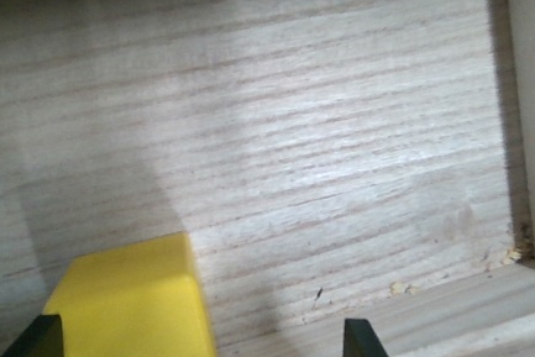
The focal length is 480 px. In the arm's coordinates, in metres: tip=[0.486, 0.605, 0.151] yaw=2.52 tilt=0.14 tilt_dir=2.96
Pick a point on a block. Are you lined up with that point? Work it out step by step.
Block: pixel (130, 305)
Spot straight below the gripper: (207, 330)
Gap right in the image ≈ -0.024 m
Gap up in the image ≈ 0.015 m
Image right, in the arm's axes = (cos(yaw), sin(yaw)) = (cos(2.52), sin(2.52)) = (-0.813, 0.582)
Image up, in the arm's axes = (-sin(yaw), cos(yaw)) = (-0.582, -0.813)
Move = gap right × image right + gap up × image up = -0.024 × (-0.813, 0.582) + 0.015 × (-0.582, -0.813) = (0.011, -0.026) m
Target = tip + move = (0.486, 0.605) + (0.011, -0.026) = (0.497, 0.579) m
Length of the move = √(0.011² + (-0.026)²) = 0.028 m
Lined up (within 0.02 m)? 0.028 ≥ 0.02, so no
